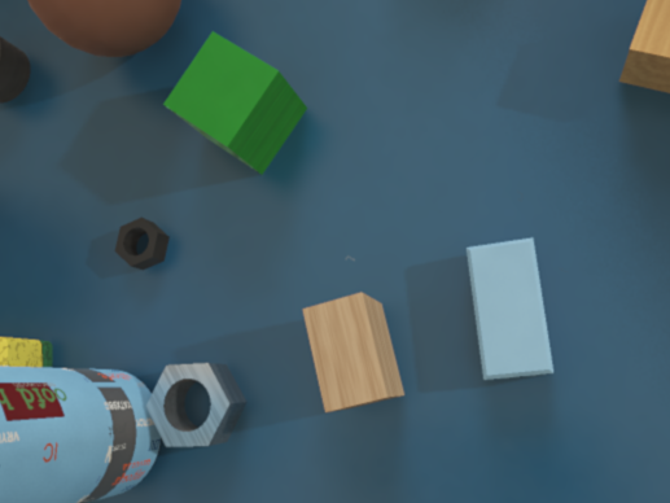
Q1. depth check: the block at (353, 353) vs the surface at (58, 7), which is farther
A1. surface at (58, 7)

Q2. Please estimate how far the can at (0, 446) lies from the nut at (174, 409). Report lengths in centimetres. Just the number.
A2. 8.5

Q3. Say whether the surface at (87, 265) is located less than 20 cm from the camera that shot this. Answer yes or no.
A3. No

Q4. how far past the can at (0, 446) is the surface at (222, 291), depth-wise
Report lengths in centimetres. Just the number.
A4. 9.2

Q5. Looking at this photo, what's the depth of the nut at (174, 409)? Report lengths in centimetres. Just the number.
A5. 26.4

